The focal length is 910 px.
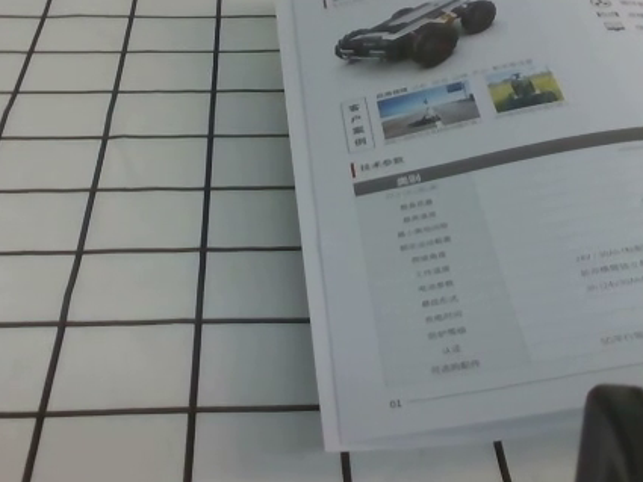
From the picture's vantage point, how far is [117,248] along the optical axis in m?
0.404

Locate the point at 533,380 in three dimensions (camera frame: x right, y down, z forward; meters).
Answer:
(0.070, 0.046, 0.306)

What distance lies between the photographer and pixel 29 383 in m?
0.345

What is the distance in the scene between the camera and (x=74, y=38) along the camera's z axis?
54.5 cm

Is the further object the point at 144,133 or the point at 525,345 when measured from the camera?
the point at 144,133

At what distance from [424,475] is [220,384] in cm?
8.3

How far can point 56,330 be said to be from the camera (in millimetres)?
365

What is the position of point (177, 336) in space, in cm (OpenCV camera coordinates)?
(-5.7, 3.8, 36.3)

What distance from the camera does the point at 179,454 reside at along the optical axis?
32.0 cm

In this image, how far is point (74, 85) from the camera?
0.505 metres

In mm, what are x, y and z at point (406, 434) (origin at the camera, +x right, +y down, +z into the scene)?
(28, 64, 304)

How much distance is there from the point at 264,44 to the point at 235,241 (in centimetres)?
17.7

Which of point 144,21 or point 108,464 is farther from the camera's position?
point 144,21

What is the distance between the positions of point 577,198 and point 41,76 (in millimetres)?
315

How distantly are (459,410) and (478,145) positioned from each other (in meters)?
0.118

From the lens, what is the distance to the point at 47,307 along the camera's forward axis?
0.375 meters

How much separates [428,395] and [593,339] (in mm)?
58

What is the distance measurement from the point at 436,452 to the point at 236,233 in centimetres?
14.2

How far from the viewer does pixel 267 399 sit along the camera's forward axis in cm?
33.9

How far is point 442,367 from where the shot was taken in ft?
1.036
